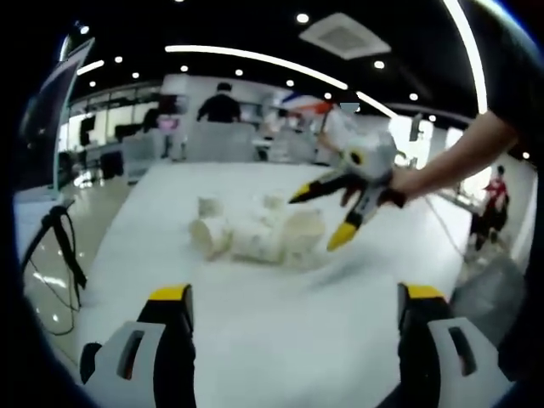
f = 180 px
Question: Checking: how far is pixel <164, 173> from my camera right now? Reply in plain English.
Answer: Approximately 0.710 m.

Question: How far is pixel <379, 190> from where the picture was taken? Reply in plain English.
Answer: Estimated at 0.264 m.

Question: At what distance from the camera does pixel <280, 113> appear? Reply in plain English.
Answer: Approximately 4.679 m.

